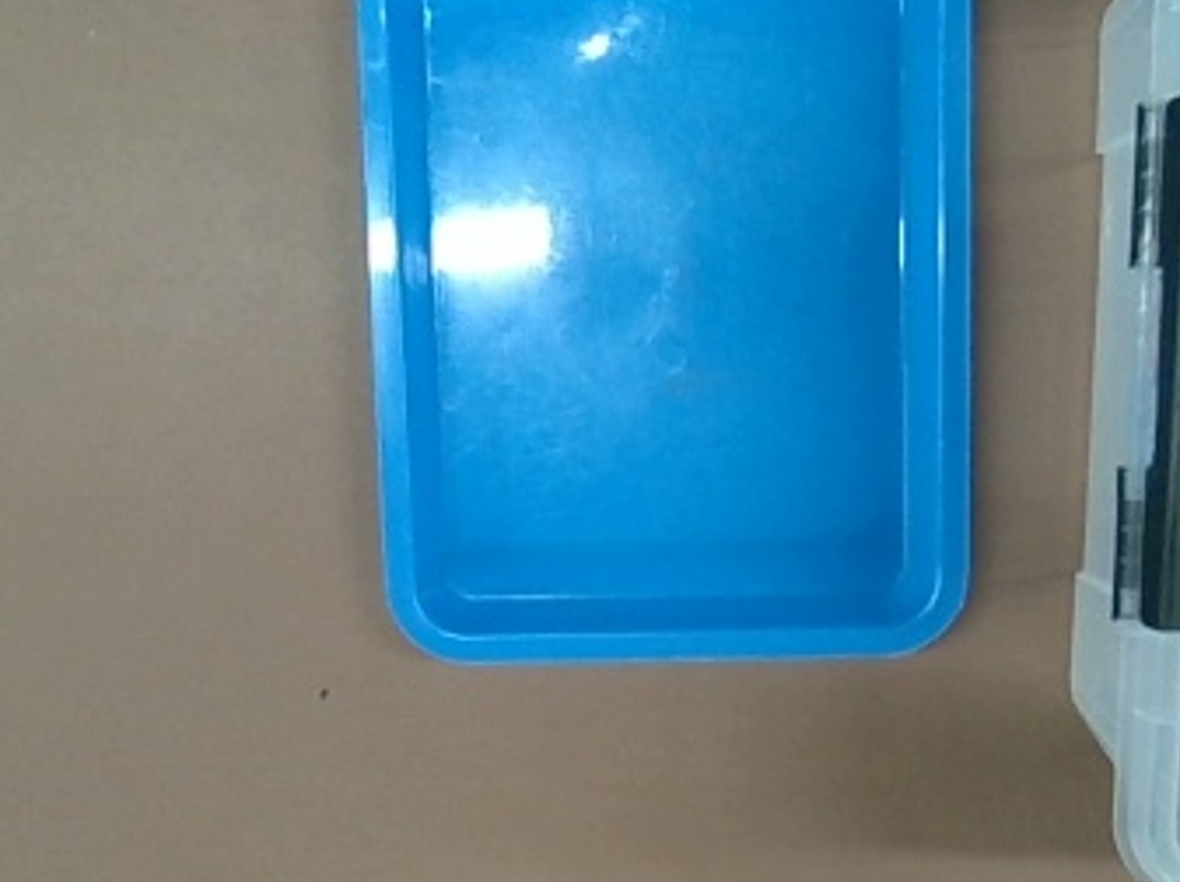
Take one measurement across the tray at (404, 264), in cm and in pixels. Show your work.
True size ~ 26.5 cm
Edge pixels: (372, 278), (970, 271)
Size in pixels = sqrt((970 - 372)**2 + (278 - 271)**2) = 598 px
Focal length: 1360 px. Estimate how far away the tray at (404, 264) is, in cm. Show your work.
Depth = focal length * true size / size in pixels = 1360 * 26.5 / 598 = 60.3 cm
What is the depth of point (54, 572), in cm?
65.7
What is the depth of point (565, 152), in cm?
61.8
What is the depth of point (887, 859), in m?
0.661
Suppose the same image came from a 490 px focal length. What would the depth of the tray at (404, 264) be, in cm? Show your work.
Depth = focal length * true size / size in pixels = 490 * 26.5 / 598 = 21.7 cm
